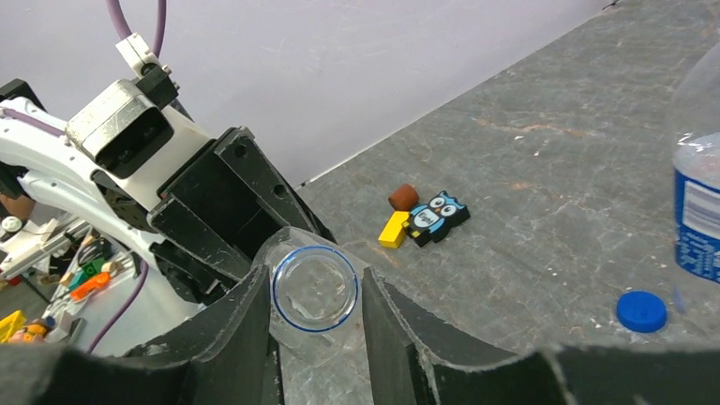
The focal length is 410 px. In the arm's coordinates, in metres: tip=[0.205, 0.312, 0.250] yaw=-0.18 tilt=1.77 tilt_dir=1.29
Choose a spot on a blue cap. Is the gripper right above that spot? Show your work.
Blue cap: at (641, 309)
Spot straight below the gripper: (316, 271)
Offset right in the picture ≈ 0.155 m
Offset up in the picture ≈ 0.091 m (measured parallel to the ground, though from here the point appears below the landing spot)
Picture right, in the arm's axes = (cos(yaw), sin(yaw)) = (cos(-0.18), sin(-0.18)) = (0.984, -0.179)
Picture up, in the arm's axes = (-sin(yaw), cos(yaw)) = (0.179, 0.984)
Move = offset right * picture right + offset up * picture up = 0.155 * (0.984, -0.179) + 0.091 * (0.179, 0.984) = (0.169, 0.062) m
Target = tip + move = (0.205, 0.312) + (0.169, 0.062) = (0.374, 0.374) m
Length of the move = sqrt(0.169^2 + 0.062^2) = 0.180 m
Lined up (within 0.02 m)? 0.180 >= 0.02, so no
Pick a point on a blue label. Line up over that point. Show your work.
Blue label: at (696, 199)
Spot straight below the gripper: (316, 271)
Offset right in the picture ≈ 0.173 m
Offset up in the picture ≈ 0.073 m
Picture right, in the arm's axes = (cos(yaw), sin(yaw)) = (cos(-0.18), sin(-0.18)) = (0.984, -0.179)
Picture up, in the arm's axes = (-sin(yaw), cos(yaw)) = (0.179, 0.984)
Move = offset right * picture right + offset up * picture up = 0.173 * (0.984, -0.179) + 0.073 * (0.179, 0.984) = (0.183, 0.041) m
Target = tip + move = (0.205, 0.312) + (0.183, 0.041) = (0.388, 0.353) m
Length of the move = sqrt(0.183^2 + 0.041^2) = 0.188 m
Already lined up (within 0.02 m)? 0.188 >= 0.02, so no
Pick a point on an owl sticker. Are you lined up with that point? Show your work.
Owl sticker: at (442, 215)
Spot straight below the gripper: (316, 271)
Offset right in the picture ≈ 0.047 m
Offset up in the picture ≈ 0.269 m
Picture right, in the arm's axes = (cos(yaw), sin(yaw)) = (cos(-0.18), sin(-0.18)) = (0.984, -0.179)
Picture up, in the arm's axes = (-sin(yaw), cos(yaw)) = (0.179, 0.984)
Move = offset right * picture right + offset up * picture up = 0.047 * (0.984, -0.179) + 0.269 * (0.179, 0.984) = (0.094, 0.256) m
Target = tip + move = (0.205, 0.312) + (0.094, 0.256) = (0.299, 0.568) m
Length of the move = sqrt(0.094^2 + 0.256^2) = 0.273 m
Lined up (within 0.02 m)? 0.273 >= 0.02, so no
